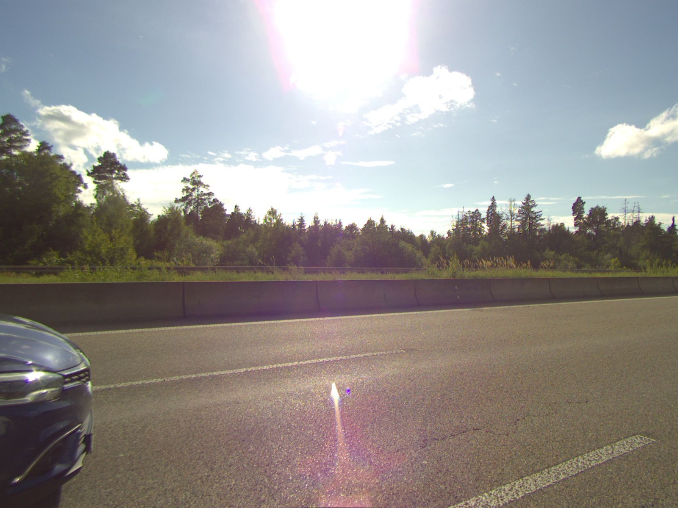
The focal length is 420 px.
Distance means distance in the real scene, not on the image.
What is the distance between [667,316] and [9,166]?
59389mm

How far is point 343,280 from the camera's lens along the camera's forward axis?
1203 cm

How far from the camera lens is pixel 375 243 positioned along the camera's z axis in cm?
7658

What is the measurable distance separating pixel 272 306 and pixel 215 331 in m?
3.09

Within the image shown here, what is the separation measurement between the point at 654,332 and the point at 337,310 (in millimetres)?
6985

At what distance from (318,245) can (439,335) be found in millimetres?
70495

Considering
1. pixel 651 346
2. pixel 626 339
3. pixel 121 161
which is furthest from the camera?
pixel 121 161

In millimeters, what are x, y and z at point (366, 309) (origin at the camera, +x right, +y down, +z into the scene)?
(735, 1448, 11287)

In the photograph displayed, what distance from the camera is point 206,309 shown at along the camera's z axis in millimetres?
9859

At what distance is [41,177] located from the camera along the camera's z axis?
1921 inches

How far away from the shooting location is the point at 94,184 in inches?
2244

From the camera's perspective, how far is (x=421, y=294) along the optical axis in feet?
44.0

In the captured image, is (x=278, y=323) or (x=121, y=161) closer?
(x=278, y=323)

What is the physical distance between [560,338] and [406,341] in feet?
10.2

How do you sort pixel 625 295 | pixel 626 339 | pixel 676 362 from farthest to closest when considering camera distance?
pixel 625 295 > pixel 626 339 > pixel 676 362

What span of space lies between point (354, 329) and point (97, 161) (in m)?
74.8

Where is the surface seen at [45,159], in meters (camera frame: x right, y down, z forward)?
(-35.12, -10.86, 50.14)

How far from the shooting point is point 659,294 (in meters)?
18.4

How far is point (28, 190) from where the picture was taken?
156 ft

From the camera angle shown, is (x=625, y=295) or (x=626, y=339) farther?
(x=625, y=295)

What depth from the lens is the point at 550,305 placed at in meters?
13.2

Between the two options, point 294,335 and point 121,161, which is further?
point 121,161

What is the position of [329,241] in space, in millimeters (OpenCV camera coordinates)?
(-1900, -2177, 78237)
